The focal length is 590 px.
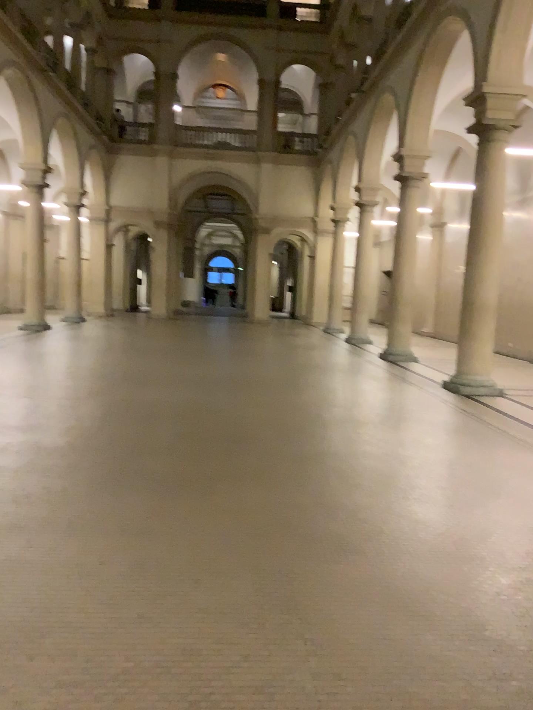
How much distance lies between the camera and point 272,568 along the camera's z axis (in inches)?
124

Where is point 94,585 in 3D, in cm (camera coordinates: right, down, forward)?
(-84, 117, 290)

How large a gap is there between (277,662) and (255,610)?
37 cm

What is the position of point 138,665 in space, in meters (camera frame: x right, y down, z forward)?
(-0.50, 1.26, 2.32)

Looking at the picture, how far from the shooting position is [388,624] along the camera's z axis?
2686 mm

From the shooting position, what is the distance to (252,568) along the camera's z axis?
3.14 metres

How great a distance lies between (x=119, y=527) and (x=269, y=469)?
61.4 inches

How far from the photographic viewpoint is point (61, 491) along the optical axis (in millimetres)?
4102

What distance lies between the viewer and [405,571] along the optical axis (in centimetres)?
319

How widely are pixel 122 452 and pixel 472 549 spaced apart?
2868 millimetres

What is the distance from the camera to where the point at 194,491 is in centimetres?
425

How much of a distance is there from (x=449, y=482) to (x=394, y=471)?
1.47ft

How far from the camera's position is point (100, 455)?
4887 millimetres

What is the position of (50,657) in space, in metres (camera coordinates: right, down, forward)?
(-0.86, 1.24, 2.35)

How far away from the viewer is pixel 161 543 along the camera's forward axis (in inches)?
133

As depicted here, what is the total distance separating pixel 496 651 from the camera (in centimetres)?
253
